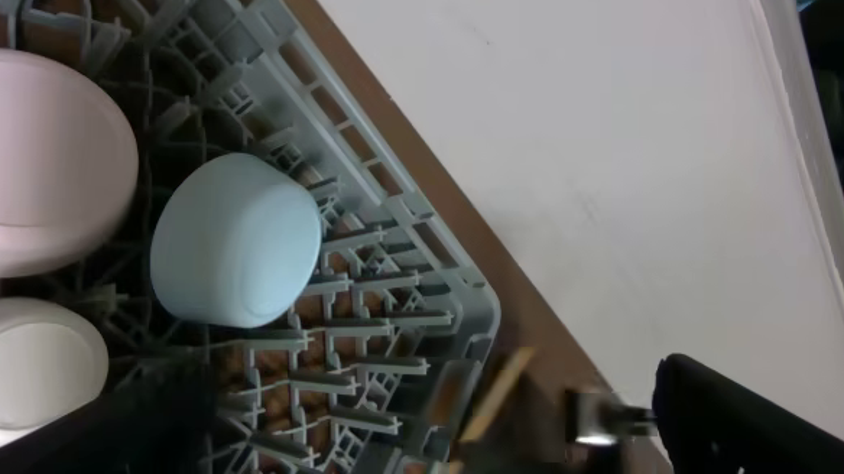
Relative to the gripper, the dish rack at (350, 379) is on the left.
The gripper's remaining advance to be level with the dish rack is 18.8 centimeters.
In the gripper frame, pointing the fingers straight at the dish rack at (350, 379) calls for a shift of 5.9 centimeters left and 19.1 centimeters down.
